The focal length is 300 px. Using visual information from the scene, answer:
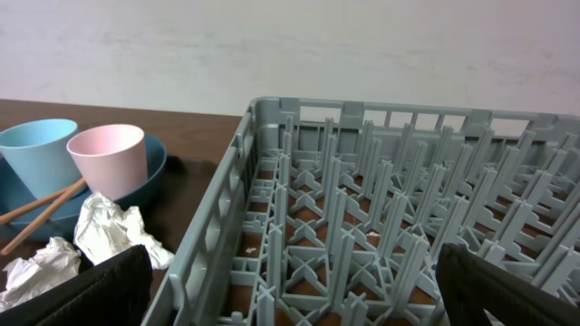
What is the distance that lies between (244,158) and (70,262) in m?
0.185

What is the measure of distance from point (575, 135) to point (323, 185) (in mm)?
357

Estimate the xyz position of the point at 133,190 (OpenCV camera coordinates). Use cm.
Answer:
(-17.7, 3.3, 33.8)

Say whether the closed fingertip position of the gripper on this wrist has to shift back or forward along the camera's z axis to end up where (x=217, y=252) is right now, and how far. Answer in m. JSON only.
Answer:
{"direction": "forward", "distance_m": 0.143}

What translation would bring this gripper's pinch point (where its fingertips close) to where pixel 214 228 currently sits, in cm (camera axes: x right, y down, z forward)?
(-5.8, 1.8, 13.9)

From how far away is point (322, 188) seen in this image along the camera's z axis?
387mm

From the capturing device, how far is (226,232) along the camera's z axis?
258mm

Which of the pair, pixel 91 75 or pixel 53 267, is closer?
pixel 53 267

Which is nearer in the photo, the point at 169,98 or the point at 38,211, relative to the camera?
the point at 38,211

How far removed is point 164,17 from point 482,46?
0.576 m

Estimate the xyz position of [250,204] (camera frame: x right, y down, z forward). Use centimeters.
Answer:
(-4.5, 5.2, 36.3)

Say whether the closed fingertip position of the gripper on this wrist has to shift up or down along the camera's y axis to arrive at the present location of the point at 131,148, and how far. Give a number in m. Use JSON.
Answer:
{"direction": "up", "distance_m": 0.049}

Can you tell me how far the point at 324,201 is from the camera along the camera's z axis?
355 mm

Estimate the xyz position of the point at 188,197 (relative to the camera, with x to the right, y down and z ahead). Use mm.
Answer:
(-129, 47, 381)

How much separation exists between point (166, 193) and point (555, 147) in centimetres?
55.8

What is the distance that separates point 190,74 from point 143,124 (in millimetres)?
136

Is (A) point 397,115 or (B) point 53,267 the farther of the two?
(A) point 397,115

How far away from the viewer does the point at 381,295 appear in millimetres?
258

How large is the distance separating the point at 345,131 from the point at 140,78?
1.464ft

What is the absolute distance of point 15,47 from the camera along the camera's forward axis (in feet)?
1.972

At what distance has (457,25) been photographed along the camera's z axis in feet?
1.643

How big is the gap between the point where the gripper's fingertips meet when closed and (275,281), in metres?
0.161

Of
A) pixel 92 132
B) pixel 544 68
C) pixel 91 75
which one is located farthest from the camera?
pixel 91 75

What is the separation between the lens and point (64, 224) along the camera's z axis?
0.909 ft

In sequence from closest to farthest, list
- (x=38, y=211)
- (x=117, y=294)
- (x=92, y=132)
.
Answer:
(x=117, y=294)
(x=38, y=211)
(x=92, y=132)

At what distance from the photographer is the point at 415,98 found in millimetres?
570

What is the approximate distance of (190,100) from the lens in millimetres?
621
